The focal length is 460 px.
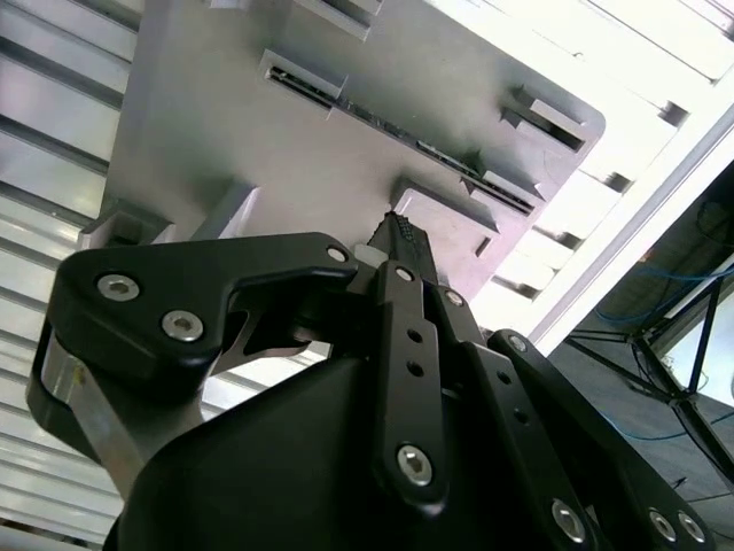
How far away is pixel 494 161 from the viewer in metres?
0.231

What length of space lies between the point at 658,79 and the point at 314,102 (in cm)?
16.4

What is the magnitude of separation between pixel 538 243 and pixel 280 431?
0.228 meters

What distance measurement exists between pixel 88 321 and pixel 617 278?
281 mm

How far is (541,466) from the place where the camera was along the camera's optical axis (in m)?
0.076

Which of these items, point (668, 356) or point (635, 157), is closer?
point (635, 157)

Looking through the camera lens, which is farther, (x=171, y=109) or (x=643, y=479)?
(x=171, y=109)

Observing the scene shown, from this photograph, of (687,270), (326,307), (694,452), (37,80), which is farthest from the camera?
(694,452)

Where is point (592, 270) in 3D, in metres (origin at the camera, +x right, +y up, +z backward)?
(0.136, 0.001, -0.271)

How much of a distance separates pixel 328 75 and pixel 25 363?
0.306 m

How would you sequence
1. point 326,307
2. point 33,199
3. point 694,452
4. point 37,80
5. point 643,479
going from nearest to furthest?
point 643,479, point 326,307, point 37,80, point 33,199, point 694,452

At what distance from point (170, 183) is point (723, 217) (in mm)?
1297

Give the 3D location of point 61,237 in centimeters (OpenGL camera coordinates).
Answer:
(-18.5, 2.1, -27.3)

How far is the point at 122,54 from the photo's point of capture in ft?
0.717

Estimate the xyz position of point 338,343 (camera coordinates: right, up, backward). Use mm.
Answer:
(-7, -18, -115)

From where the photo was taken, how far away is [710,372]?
122.0cm

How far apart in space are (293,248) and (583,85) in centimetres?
18.1

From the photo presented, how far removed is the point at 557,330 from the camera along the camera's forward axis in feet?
0.966

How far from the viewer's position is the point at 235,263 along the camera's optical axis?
9.6cm

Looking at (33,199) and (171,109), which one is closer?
(171,109)

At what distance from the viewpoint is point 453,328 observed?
0.375 feet

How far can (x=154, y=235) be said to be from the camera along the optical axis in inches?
9.59

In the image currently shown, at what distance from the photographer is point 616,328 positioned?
49.72 inches
